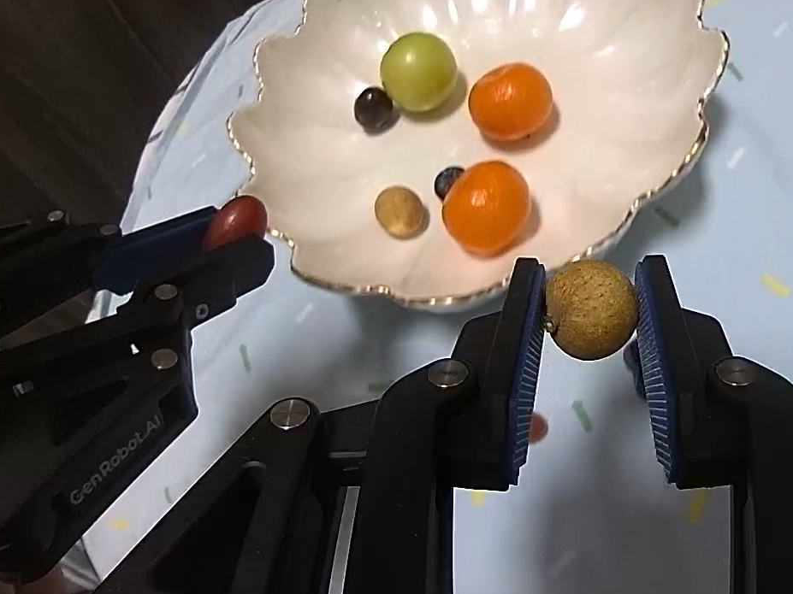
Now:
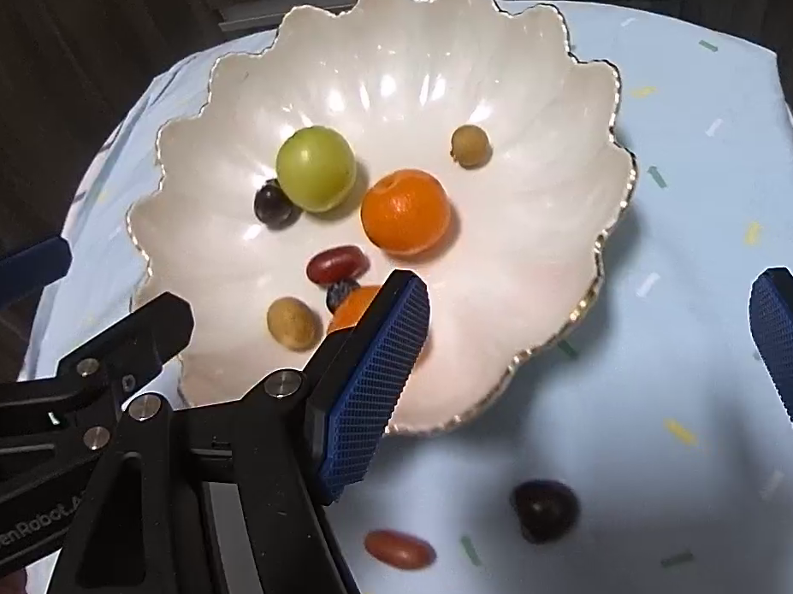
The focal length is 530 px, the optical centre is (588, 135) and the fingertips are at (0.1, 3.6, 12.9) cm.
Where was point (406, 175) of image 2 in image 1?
[512, 66]
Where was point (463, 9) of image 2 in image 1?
out of view
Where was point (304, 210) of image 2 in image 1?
[405, 112]
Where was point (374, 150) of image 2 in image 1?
[467, 59]
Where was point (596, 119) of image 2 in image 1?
[683, 12]
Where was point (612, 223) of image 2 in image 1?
[708, 92]
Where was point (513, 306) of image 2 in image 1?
[617, 177]
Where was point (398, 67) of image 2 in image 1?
out of view
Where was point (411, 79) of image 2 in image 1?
out of view
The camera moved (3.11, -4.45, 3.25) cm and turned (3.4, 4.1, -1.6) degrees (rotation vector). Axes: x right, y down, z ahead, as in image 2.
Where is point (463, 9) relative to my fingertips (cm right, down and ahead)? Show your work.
In image 1: out of view, so can't triangulate
Depth ≈ 32.7 cm
Right of the camera ≈ -8.1 cm
Down from the camera ≈ -8.1 cm
From the fingertips = (right, down, depth) - fingertips = (-8.1, -8.1, 32.7) - (0.1, 3.6, 12.9) = (-8.2, -11.7, 19.8) cm
Between the fingers? no
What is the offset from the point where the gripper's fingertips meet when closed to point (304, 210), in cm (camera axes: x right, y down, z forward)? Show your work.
In image 1: (405, 112)
Lens distortion: too large to triangulate
Depth ≈ 29.0 cm
Right of the camera ≈ -17.5 cm
Down from the camera ≈ 4.7 cm
From the fingertips = (right, down, depth) - fingertips = (-17.5, 4.7, 29.0) - (0.1, 3.6, 12.9) = (-17.6, 1.1, 16.1) cm
Between the fingers? no
